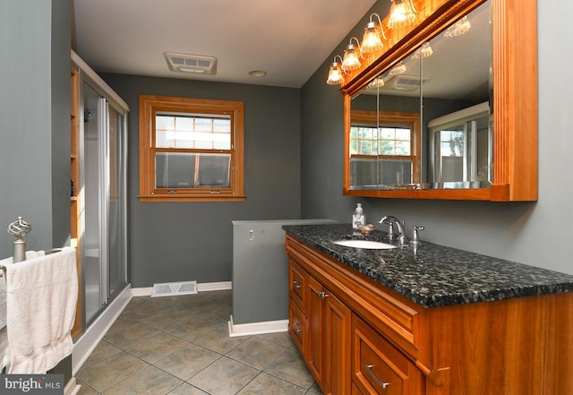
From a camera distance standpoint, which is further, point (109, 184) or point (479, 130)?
point (109, 184)

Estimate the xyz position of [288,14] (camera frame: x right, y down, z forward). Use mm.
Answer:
(17, -1407, 2301)

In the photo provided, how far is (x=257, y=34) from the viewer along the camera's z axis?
259 centimetres

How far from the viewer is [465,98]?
130cm

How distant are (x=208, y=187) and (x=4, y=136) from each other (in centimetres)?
224

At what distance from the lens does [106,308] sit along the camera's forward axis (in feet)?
9.01

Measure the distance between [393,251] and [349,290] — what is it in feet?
1.01

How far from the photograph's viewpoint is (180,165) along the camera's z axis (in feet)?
12.1

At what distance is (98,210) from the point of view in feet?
8.62

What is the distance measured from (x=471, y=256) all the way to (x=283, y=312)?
1820mm

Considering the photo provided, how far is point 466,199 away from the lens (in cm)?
126

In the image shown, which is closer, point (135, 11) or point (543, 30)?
point (543, 30)

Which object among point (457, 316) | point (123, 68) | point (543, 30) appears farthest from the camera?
point (123, 68)

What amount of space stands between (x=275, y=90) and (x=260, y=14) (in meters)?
1.62

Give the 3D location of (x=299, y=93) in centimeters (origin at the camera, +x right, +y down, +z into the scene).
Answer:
(17, -139, 399)

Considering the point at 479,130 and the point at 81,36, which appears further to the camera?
the point at 81,36

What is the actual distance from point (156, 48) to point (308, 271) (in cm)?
252

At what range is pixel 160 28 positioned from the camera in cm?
248

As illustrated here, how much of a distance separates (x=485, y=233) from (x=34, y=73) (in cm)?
240

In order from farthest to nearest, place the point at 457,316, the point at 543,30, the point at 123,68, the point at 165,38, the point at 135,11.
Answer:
the point at 123,68 → the point at 165,38 → the point at 135,11 → the point at 543,30 → the point at 457,316

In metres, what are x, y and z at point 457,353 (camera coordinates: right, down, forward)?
(0.49, 0.44, 0.85)

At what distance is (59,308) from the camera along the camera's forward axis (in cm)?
124
